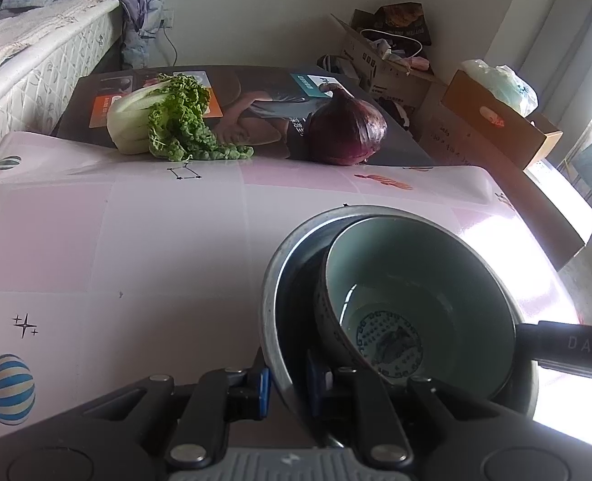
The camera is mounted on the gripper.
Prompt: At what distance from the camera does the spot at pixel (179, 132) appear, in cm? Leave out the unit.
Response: 30.7

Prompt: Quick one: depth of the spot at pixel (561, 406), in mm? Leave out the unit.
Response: 196

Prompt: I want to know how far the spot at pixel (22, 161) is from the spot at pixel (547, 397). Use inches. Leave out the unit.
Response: 20.7

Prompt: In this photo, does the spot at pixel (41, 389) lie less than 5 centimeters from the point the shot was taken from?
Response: no

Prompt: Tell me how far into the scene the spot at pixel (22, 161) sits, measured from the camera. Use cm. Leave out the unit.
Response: 24.9

